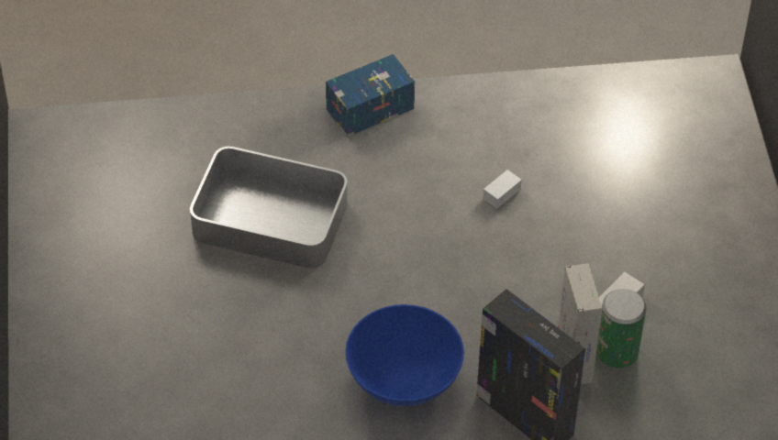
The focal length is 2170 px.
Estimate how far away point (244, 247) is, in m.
3.449
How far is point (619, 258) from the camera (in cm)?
346.2
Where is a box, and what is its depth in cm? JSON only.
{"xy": [528, 369], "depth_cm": 312.4}
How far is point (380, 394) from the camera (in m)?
3.210
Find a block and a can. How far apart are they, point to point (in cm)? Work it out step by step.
Block: at (502, 189), depth ≈ 352.0 cm
Can: at (621, 328), depth ≈ 324.2 cm
Offset across the image ≈ 26.8 cm
Depth offset = 352.0 - 324.2 = 27.8 cm
Distance = √(offset across the image² + depth offset²) = √(26.8² + 27.8²) = 38.6 cm
